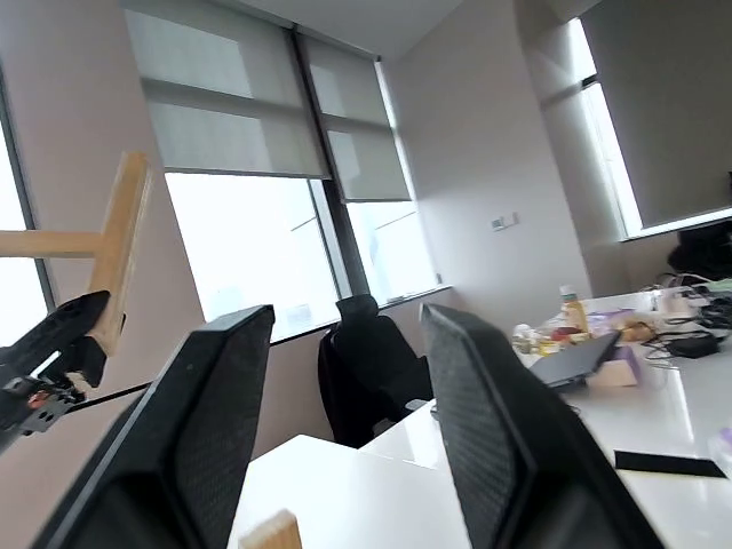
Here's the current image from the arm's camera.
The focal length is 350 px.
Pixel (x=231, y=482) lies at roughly 7 cm from the camera.
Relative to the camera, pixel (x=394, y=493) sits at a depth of 60 cm.
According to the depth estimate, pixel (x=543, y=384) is 6 cm from the camera.
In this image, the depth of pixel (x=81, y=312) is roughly 26 cm.
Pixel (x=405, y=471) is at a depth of 66 cm.
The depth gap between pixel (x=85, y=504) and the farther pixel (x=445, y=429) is 4 cm.
